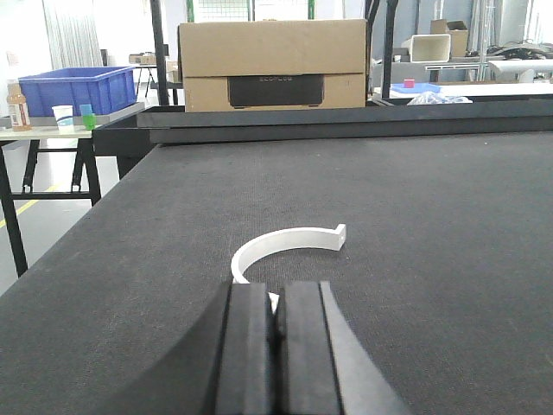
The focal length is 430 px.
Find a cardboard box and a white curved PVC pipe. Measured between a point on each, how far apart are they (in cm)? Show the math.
Cardboard box: pixel (240, 65), depth ≈ 107.5 cm
White curved PVC pipe: pixel (292, 238), depth ≈ 51.3 cm
Gap in the image plane ≈ 37.7 cm
Depth gap = 107.5 - 51.3 = 56.2 cm
Total distance = √(gap in the image plane² + depth gap²) = √(37.7² + 56.2²) = 67.7 cm
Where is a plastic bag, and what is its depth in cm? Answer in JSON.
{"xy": [429, 95], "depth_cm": 188.3}
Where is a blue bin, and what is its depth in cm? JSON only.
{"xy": [104, 86], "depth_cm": 170.4}
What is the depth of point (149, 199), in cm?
71.9
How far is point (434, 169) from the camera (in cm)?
81.2
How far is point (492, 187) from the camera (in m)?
0.71
